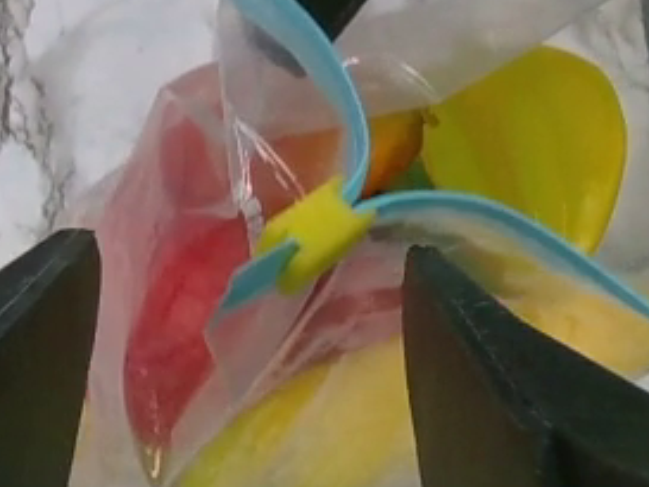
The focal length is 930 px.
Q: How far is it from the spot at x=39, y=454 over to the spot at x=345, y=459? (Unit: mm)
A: 99
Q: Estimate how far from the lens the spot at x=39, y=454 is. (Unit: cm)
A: 11.7
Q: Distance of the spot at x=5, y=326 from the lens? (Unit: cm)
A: 10.4
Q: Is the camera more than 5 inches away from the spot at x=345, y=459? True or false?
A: True
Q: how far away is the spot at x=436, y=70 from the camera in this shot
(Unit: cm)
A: 25.9
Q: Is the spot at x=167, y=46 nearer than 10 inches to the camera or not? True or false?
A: False
